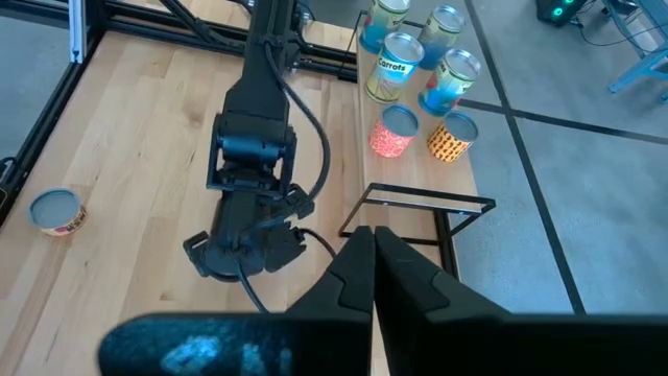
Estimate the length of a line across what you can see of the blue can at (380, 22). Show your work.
Real span ≈ 6.1 cm
Endpoints: (367, 18), (397, 28)
Span in the image = √((397 - 367)² + (28 - 18)²) = 32 px
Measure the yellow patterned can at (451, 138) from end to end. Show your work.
Real span ≈ 8.4 cm
Endpoints: (437, 157), (469, 117)
Span in the image = √((469 - 437)² + (157 - 117)²) = 51 px
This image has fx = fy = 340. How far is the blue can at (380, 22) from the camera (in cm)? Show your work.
Depth = focal length × real span / span in the image = 340 × 6.1 / 32 = 64.8 cm
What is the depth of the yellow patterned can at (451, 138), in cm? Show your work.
Depth = focal length × real span / span in the image = 340 × 8.4 / 51 = 56.0 cm
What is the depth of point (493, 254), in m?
1.705
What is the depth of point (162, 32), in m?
0.734
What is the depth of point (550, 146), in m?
2.248
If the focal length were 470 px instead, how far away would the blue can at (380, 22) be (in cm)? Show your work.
Depth = focal length × real span / span in the image = 470 × 6.1 / 32 = 89.6 cm
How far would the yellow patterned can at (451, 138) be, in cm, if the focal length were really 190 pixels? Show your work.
Depth = focal length × real span / span in the image = 190 × 8.4 / 51 = 31.3 cm
